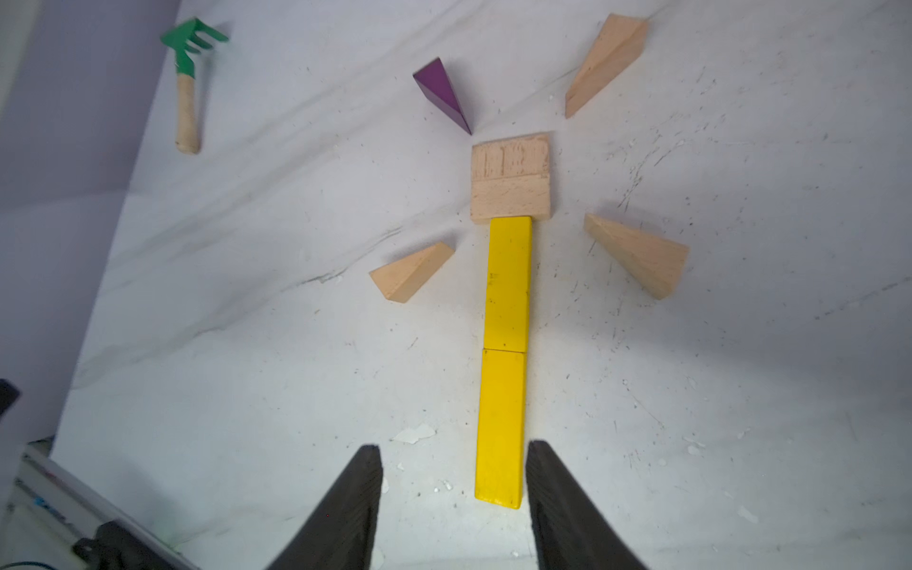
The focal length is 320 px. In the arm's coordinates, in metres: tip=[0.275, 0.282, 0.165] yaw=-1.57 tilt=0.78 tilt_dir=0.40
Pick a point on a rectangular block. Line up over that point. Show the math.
Rectangular block: at (501, 404)
Going straight down, the gripper lands at: (522, 409)
Error right in the image: about -0.013 m
Error up in the image: about 0.002 m
Image right, in the arm's axes = (cos(yaw), sin(yaw)) = (cos(-1.57), sin(-1.57)) = (0.001, -1.000)
Image up, in the arm's axes = (-sin(yaw), cos(yaw)) = (1.000, 0.001)
Move = error right * image right + error up * image up = -0.013 * (0.001, -1.000) + 0.002 * (1.000, 0.001) = (0.002, 0.013) m
Goal = tip + move = (0.275, 0.282) + (0.002, 0.013) = (0.277, 0.295) m
Length of the move = sqrt(0.002^2 + 0.013^2) = 0.013 m
Lined up already (within 0.02 m)? 0.013 < 0.02, so yes
